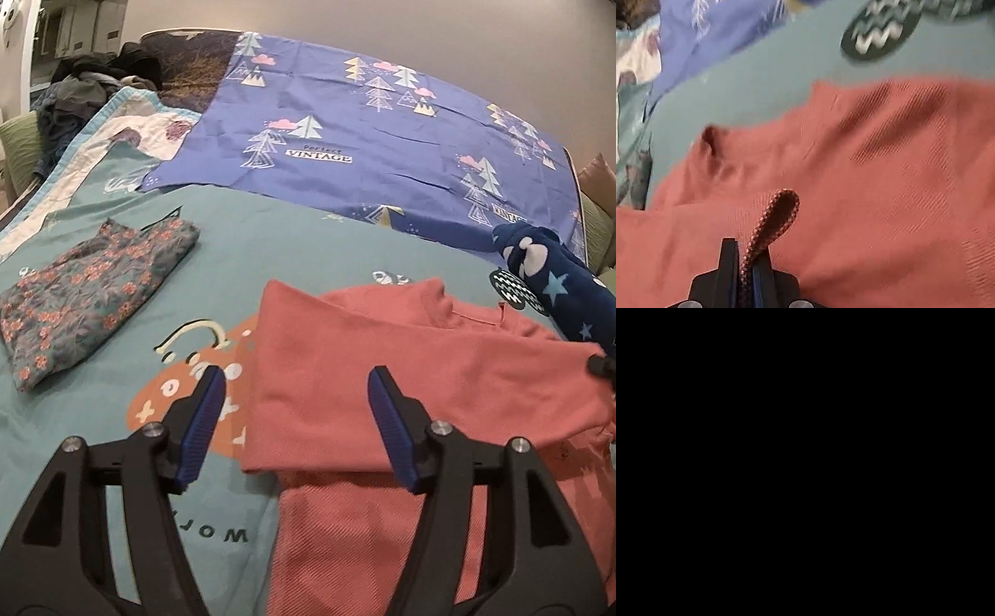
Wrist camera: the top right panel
> If I'm looking through this camera, how far away is pixel (777, 172)?
Options: 0.129 meters | 0.076 meters | 0.370 meters | 0.218 meters
0.218 meters
> how about the sweater @ (921, 217), is it farther than 0.2 meters from the camera
Options: No | Yes
No
> Give me the range from the camera to pixel (646, 84).
Options: 1.813 meters | 0.863 meters
0.863 meters
> Taking depth into account, what's the distance between pixel (771, 288) and the sweater @ (921, 217)?
Options: 0.088 meters | 0.050 meters
0.088 meters
> In this photo, does pixel (977, 97) lie less than 0.07 meters from the point the shot was taken from?
Options: Yes | No
No
> How far is pixel (771, 288) from where the picture was taken?
Options: 0.414 meters | 0.041 meters | 0.089 meters | 0.192 meters
0.089 meters
